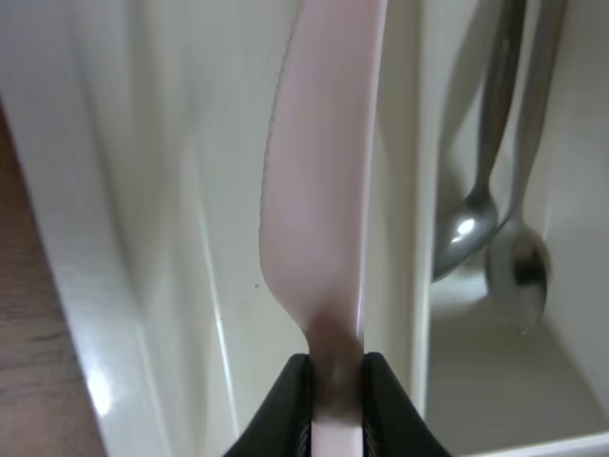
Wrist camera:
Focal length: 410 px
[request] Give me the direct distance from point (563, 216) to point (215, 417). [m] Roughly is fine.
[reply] 0.17 m
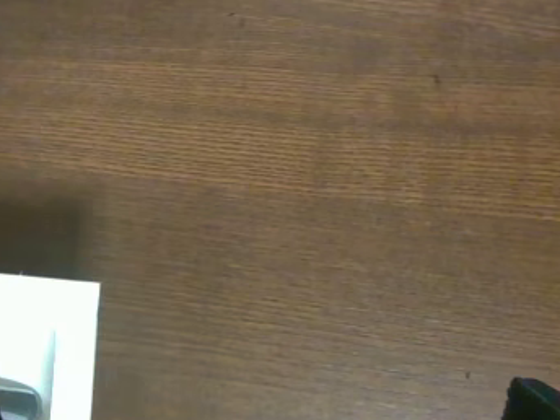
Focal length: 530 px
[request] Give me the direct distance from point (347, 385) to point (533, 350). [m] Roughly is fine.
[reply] 0.10 m
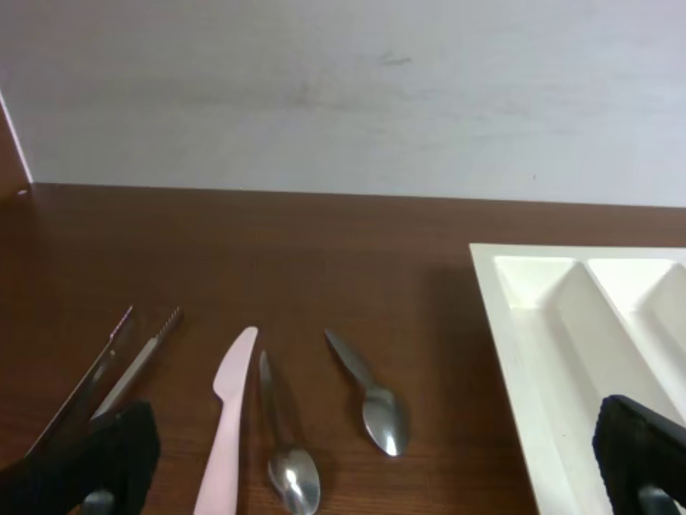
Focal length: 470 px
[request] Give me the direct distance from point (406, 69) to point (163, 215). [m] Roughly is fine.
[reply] 0.34 m
